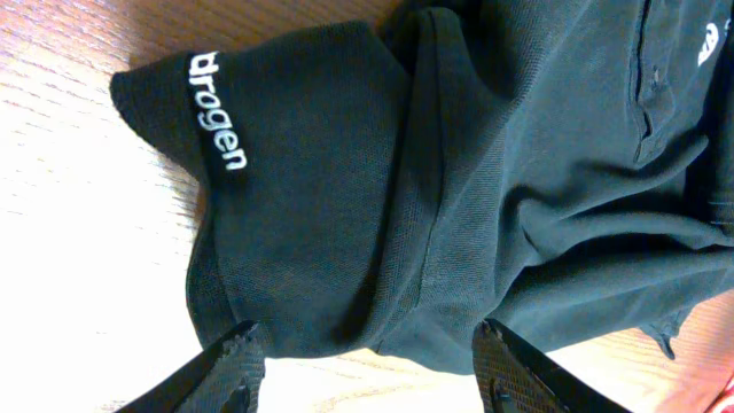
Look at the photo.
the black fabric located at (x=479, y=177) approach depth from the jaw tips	5 cm
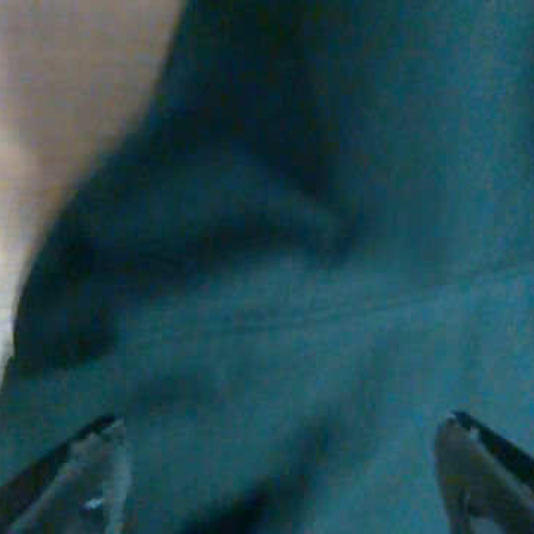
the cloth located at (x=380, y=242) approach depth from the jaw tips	6 cm
